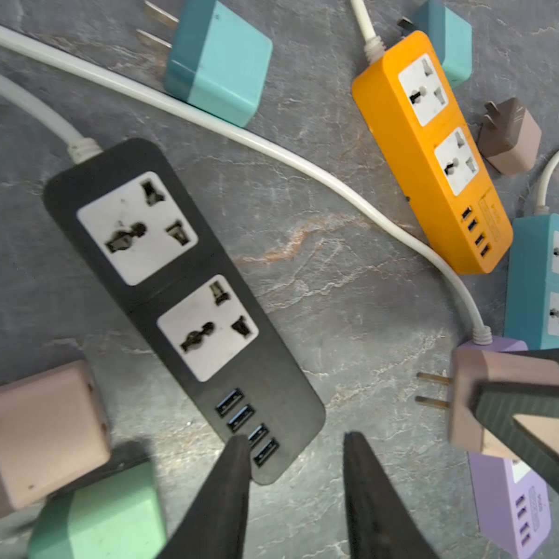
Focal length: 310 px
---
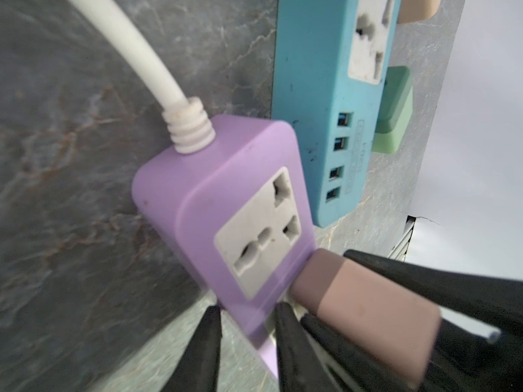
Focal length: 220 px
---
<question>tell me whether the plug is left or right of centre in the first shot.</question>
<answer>right</answer>
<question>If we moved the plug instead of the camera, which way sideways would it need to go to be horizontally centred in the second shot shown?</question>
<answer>left</answer>
